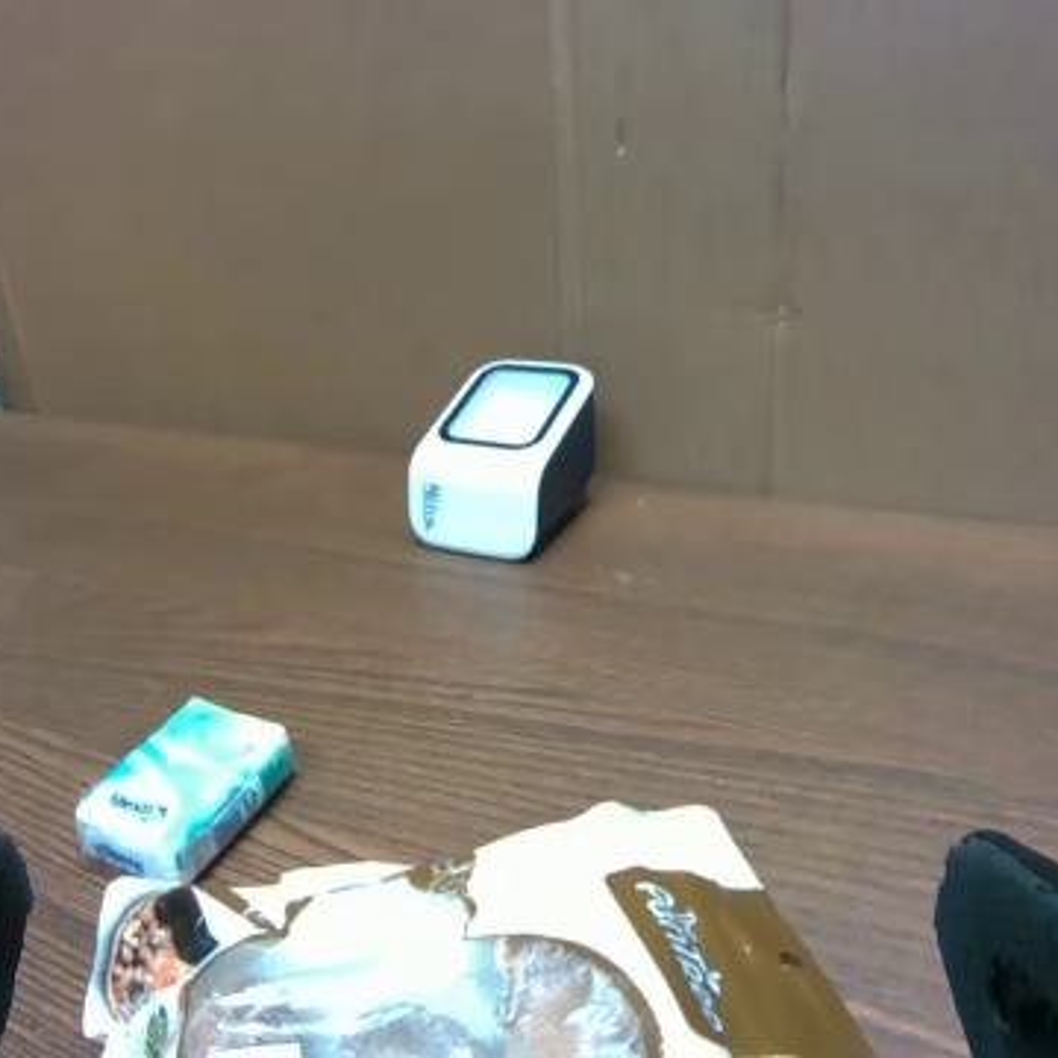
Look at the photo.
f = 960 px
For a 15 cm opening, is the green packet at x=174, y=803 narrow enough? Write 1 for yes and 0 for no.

1

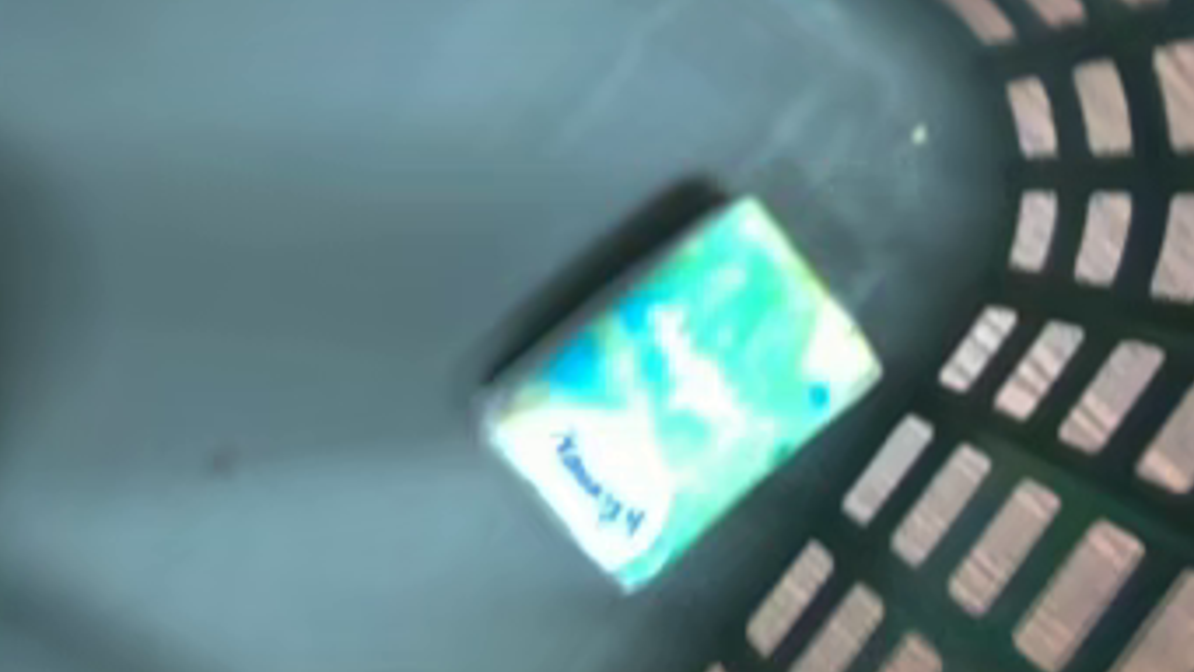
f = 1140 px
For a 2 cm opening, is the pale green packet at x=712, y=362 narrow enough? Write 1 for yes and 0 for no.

0

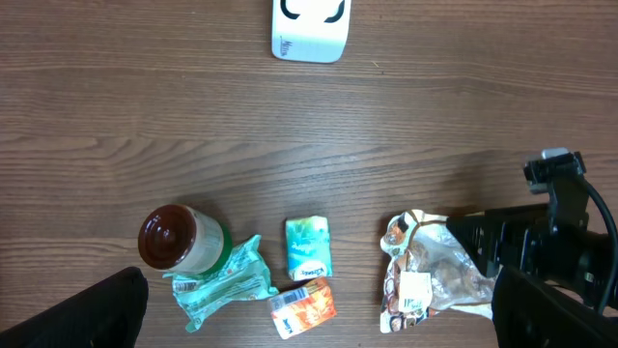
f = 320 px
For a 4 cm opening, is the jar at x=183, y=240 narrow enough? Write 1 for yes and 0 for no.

0

